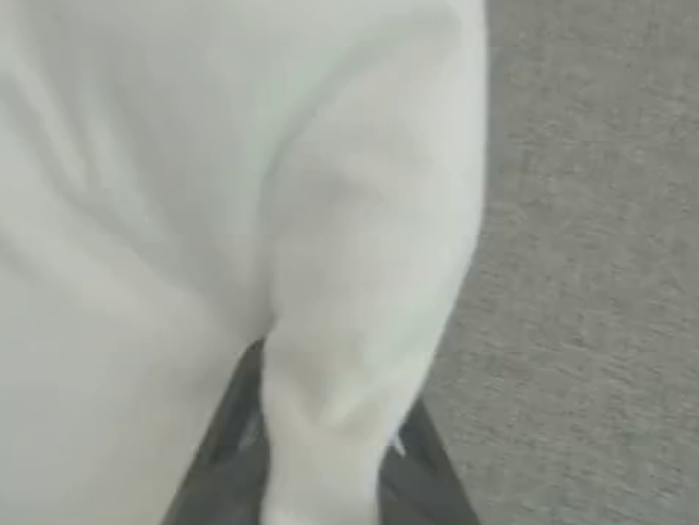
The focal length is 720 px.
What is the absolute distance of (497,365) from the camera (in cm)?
16.5

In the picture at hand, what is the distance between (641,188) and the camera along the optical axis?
186mm

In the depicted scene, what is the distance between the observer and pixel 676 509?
0.534 ft

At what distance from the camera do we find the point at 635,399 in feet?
0.552

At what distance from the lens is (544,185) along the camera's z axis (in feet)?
0.596

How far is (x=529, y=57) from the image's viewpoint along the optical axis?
0.194 meters

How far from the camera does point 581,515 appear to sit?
0.159m

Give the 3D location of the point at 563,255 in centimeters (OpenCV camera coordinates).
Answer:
(5.1, -0.1, 17.6)

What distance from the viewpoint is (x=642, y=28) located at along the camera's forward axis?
204mm

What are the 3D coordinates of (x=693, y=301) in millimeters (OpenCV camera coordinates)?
(82, 10, 179)

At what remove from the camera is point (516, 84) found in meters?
0.190

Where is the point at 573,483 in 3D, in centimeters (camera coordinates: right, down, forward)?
(4.9, 4.9, 16.0)

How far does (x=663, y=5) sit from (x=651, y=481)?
12.9cm
